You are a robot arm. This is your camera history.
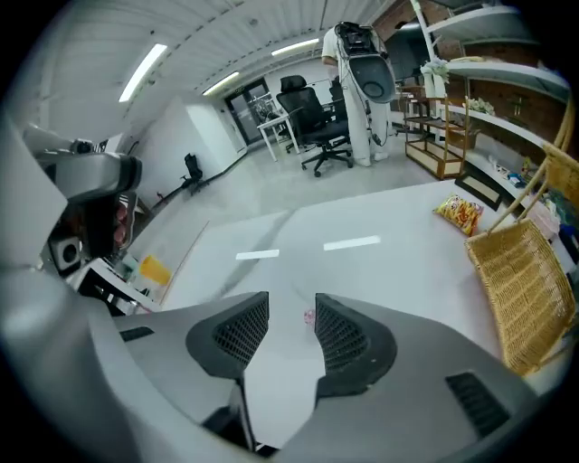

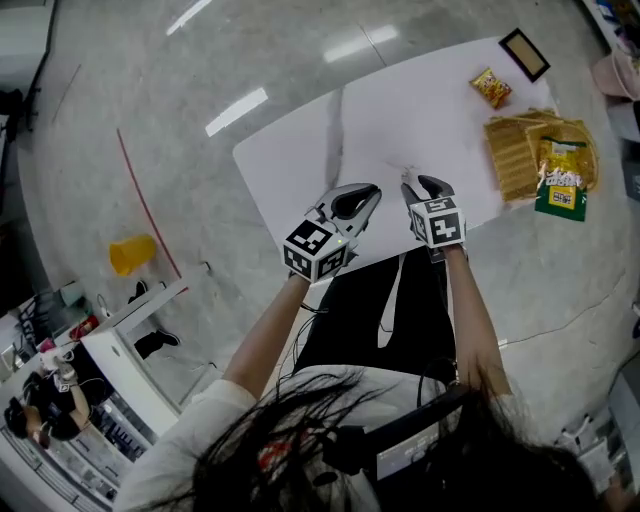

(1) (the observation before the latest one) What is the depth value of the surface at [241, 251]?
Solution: 1 foot.
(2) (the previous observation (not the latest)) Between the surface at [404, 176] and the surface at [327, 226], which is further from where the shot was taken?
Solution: The surface at [404, 176].
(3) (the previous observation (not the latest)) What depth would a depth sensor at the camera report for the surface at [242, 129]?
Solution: 16 feet.
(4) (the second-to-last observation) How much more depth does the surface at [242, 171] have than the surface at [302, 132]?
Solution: 6 feet.
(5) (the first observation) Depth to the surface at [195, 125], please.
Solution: 9 feet.
